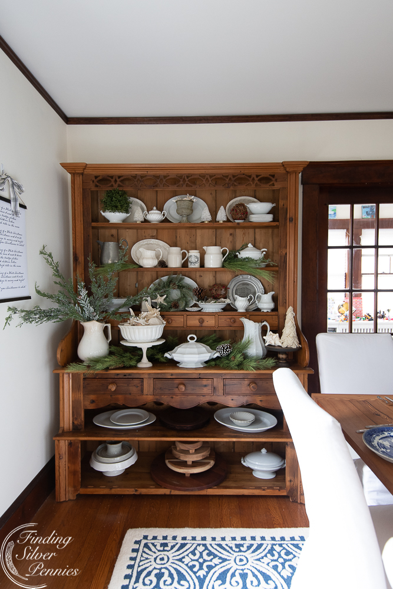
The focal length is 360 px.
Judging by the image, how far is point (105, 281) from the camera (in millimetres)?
2512

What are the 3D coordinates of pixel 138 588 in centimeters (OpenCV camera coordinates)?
(-24, 123, 151)

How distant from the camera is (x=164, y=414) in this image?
2.42 m

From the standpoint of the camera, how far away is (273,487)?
2.13m

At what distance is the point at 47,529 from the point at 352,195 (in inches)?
112

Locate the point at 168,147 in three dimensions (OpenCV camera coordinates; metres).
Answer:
(-0.20, -1.05, 2.57)

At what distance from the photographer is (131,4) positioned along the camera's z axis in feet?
4.89

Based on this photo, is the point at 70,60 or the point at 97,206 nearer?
the point at 70,60

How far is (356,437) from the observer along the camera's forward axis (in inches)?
50.4

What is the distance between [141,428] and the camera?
225 centimetres

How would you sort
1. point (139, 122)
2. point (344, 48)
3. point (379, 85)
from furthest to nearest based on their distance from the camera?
point (139, 122) > point (379, 85) > point (344, 48)

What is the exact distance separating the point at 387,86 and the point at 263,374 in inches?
73.8

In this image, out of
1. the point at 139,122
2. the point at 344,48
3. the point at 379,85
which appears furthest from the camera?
the point at 139,122

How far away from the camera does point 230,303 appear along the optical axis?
2.46m

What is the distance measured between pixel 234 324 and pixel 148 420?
825 mm

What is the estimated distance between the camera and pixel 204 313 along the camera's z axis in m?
2.38

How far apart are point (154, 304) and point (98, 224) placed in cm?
65

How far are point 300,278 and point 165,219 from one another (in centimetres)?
105

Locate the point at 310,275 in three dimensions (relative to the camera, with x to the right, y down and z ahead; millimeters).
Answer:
(808, -132, 2566)

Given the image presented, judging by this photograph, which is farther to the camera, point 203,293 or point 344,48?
point 203,293

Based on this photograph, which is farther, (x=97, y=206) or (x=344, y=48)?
(x=97, y=206)

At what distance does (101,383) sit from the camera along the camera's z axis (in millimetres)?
2166

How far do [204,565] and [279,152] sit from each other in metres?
2.48
